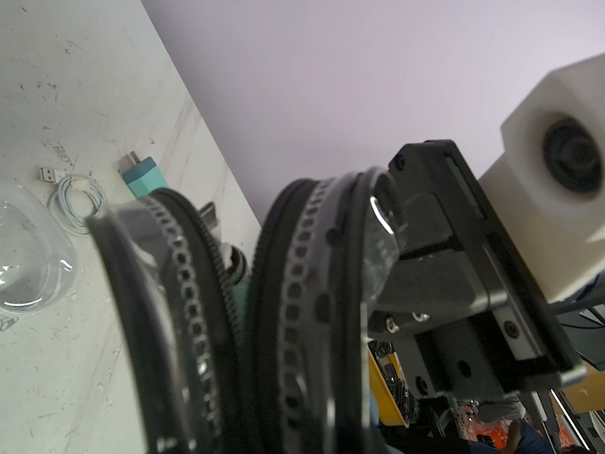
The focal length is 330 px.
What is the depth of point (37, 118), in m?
0.333
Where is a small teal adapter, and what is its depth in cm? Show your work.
Location: (141, 176)
Edge pixels: (126, 182), (157, 165)
Apparent size = sqrt((157 - 126)**2 + (182 - 165)**2) = 35 px
Physical size ~ 4.3 cm
Distance from the camera = focal length * physical size / apparent size = 330 * 4.3 / 35 = 40.5 cm
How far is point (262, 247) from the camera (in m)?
0.071
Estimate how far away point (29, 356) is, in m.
0.253
